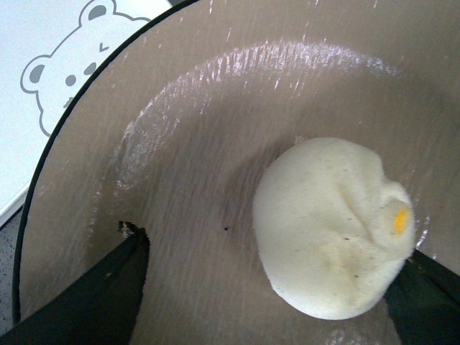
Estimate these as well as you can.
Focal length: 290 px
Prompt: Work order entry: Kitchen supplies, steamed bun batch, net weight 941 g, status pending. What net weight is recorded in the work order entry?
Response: The recorded net weight is 941 g.

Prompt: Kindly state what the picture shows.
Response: The picture shows a pale bun on a brownish round dish, with the dark fingers of a gripper close by.

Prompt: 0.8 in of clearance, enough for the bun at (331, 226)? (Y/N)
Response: N.

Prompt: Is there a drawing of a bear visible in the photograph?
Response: Yes, a drawing of a bear is visible on the white surface.

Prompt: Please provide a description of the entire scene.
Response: A pale, rounded bun with a small orange-yellow spot rests on a brownish, shiny round dish with a dark rim. Dark gripper fingers are visible near the lower edge and the right side of the view. In the upper left corner, a white surface bears a line drawing of a bear.

